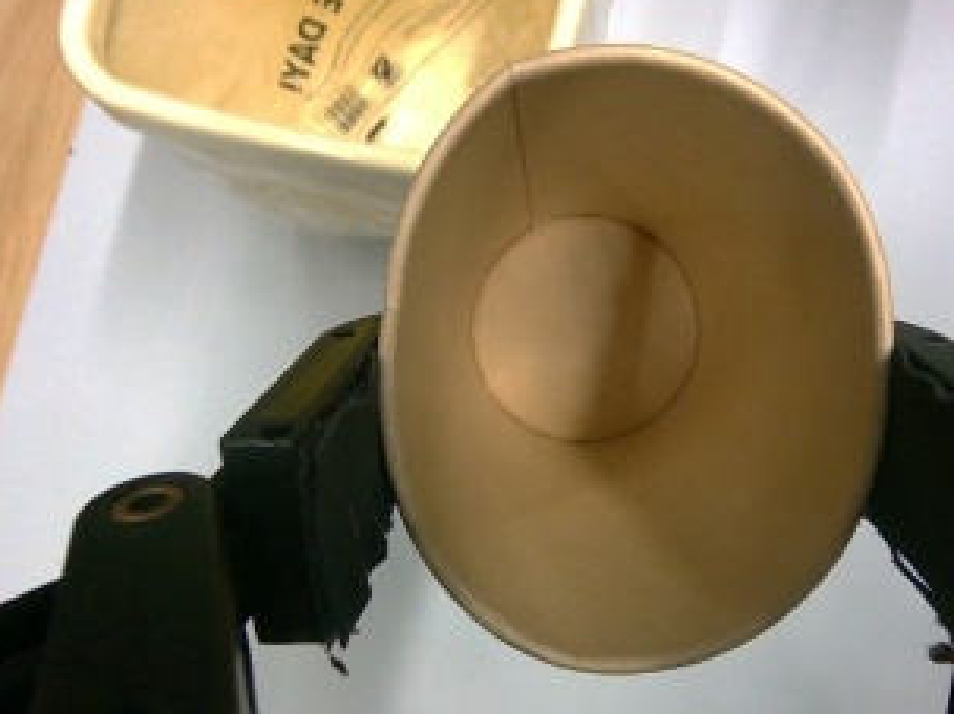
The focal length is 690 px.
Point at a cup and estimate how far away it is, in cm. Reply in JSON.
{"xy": [637, 353], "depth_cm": 16.1}
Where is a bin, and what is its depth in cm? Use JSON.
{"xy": [322, 70], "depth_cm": 31.4}
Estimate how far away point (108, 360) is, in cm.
35.3
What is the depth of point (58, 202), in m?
0.361
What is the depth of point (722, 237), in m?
0.121
